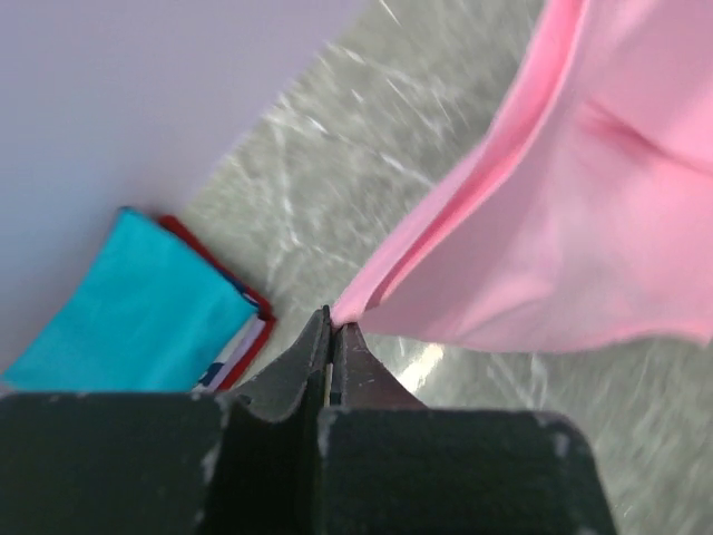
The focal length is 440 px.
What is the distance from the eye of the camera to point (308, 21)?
525 mm

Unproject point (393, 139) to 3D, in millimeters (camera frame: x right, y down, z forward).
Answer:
(45, -151, 506)

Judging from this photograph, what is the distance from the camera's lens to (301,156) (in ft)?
1.754

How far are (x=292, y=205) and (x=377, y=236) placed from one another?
0.372 ft

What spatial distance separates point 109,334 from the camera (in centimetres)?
45.4

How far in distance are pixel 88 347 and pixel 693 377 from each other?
0.588 m

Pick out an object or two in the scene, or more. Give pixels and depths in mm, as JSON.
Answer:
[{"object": "folded teal t-shirt", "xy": [135, 294], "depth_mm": 459}]

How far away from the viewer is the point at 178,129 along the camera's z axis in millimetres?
494

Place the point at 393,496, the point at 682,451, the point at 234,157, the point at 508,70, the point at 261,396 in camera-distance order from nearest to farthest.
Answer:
the point at 393,496 < the point at 261,396 < the point at 682,451 < the point at 508,70 < the point at 234,157

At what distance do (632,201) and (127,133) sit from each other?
1.507 ft

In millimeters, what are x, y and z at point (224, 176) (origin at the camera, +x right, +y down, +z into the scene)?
(-167, -120, 559)

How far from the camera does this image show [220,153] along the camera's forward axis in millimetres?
559

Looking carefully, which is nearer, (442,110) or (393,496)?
(393,496)

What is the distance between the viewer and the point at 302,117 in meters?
0.546

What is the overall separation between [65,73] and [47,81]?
0.016m

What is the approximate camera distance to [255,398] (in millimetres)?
76

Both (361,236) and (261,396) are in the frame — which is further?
(361,236)

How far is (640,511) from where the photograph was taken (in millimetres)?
375
